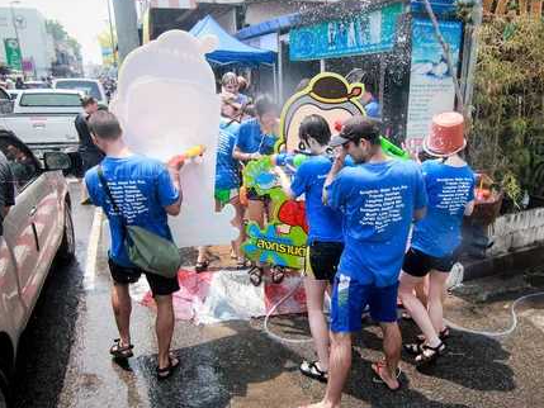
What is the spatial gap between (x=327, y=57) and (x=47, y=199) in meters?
5.37

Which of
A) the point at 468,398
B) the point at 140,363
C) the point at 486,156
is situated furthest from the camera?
the point at 486,156

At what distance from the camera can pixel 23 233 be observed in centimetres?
344

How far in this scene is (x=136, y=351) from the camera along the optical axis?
358 cm

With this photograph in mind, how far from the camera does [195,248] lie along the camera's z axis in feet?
18.8

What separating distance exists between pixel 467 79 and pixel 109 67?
5099cm

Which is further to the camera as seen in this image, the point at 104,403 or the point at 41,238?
the point at 41,238

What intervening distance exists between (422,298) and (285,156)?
161 centimetres

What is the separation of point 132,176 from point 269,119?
1962 millimetres

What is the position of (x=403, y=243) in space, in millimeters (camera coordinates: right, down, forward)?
(773, 233, 2628)

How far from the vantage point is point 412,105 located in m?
5.22

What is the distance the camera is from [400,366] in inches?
129

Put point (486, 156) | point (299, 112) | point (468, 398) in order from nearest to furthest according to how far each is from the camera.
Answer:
1. point (468, 398)
2. point (299, 112)
3. point (486, 156)

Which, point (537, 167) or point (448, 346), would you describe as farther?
point (537, 167)

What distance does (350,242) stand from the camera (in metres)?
2.64

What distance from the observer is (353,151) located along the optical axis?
8.38 ft

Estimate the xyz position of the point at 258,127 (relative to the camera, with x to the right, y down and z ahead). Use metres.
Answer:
(-0.13, -0.78, 4.73)

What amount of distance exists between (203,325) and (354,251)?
1.87 meters

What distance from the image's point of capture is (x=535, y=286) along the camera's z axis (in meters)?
4.62

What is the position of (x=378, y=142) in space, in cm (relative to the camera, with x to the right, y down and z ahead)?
(59, -34, 253)

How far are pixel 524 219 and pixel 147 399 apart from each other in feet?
14.3

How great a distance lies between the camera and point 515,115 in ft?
17.3

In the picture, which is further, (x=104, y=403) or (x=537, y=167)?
(x=537, y=167)
